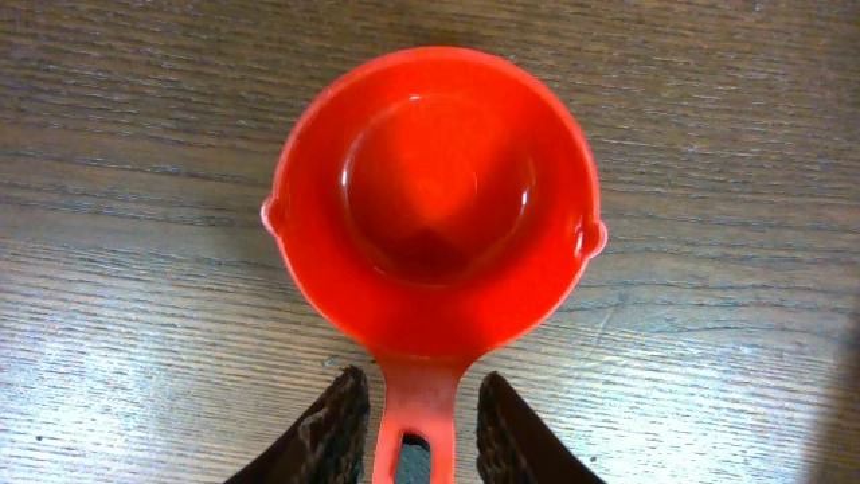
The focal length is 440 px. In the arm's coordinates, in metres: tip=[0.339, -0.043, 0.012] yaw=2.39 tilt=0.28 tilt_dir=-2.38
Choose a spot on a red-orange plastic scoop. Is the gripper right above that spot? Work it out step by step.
Red-orange plastic scoop: pixel (432, 210)
Going straight down, the gripper lands at: (426, 396)
Offset right in the picture ≈ 0.001 m
Offset up in the picture ≈ 0.039 m
Picture right, in the arm's axes = (cos(yaw), sin(yaw)) = (cos(2.39), sin(2.39)) = (-0.731, 0.683)
Picture up, in the arm's axes = (-sin(yaw), cos(yaw)) = (-0.683, -0.731)
Move = offset right · picture right + offset up · picture up = 0.001 · (-0.731, 0.683) + 0.039 · (-0.683, -0.731) = (-0.027, -0.028) m
Target = tip + move = (0.339, -0.043) + (-0.027, -0.028) = (0.312, -0.071) m
Length of the move = √((-0.027)² + (-0.028)²) = 0.039 m
Lined up (within 0.02 m)? 0.039 ≥ 0.02, so no
